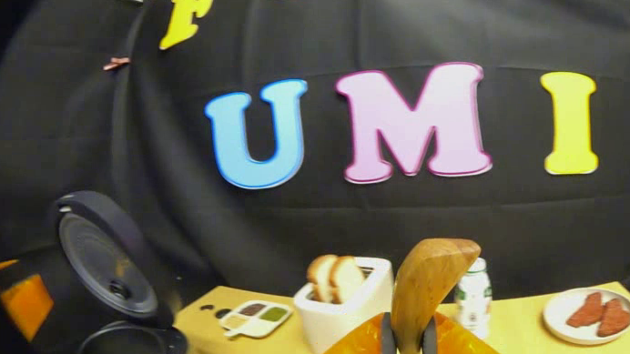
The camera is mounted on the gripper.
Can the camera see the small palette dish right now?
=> yes
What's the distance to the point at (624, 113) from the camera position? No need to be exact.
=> 17 inches
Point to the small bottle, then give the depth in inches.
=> (473, 295), 16 inches
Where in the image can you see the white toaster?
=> (343, 304)
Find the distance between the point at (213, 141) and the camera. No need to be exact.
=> 33 inches
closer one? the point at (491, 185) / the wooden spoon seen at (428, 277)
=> the wooden spoon seen at (428, 277)
